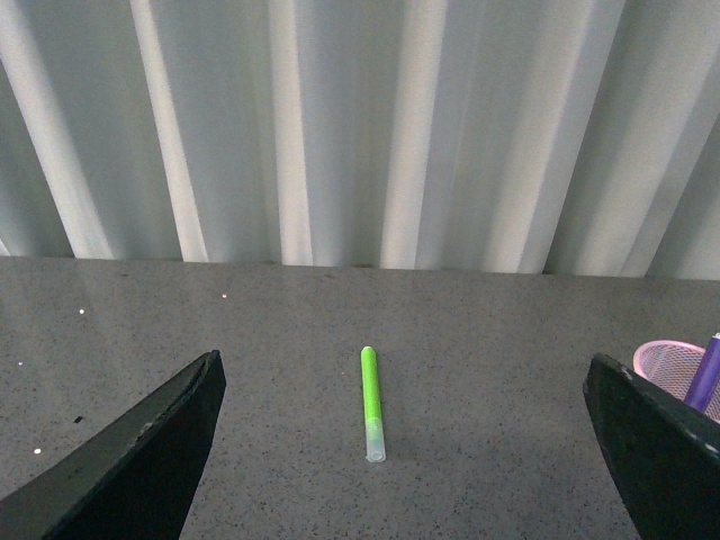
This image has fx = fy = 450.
Distance from the claw tips to the lime-green marker is estimated at 0.35 m.
